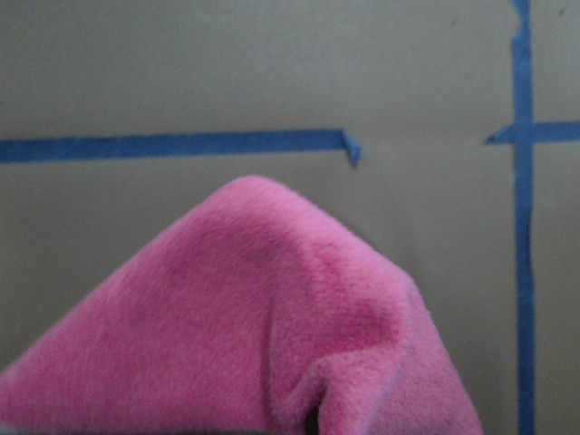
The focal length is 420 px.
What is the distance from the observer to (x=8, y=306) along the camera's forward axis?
175mm

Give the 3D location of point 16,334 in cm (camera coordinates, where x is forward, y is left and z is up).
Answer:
(17.6, 11.6, -5.0)

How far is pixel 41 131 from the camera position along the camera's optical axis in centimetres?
17.2

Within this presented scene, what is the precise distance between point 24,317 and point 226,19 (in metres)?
0.152

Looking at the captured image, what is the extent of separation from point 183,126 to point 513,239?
163 millimetres

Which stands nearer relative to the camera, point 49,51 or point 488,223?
point 49,51

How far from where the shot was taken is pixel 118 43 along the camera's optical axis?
0.173m

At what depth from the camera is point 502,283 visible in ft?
0.667

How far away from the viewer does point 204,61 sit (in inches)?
7.00

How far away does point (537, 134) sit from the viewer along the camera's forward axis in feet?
0.656

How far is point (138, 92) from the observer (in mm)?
175

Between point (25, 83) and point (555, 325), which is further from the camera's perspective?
point (555, 325)

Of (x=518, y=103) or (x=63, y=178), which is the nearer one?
(x=63, y=178)

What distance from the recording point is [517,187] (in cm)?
20.1

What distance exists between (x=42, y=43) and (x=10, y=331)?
120mm

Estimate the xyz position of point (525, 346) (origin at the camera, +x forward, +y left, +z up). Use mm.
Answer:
(207, -116, -65)

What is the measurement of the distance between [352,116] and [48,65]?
0.129 m

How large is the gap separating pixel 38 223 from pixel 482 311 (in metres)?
0.204

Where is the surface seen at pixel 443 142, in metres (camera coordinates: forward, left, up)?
(0.194, -0.071, 0.034)

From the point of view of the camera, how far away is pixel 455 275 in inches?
7.86
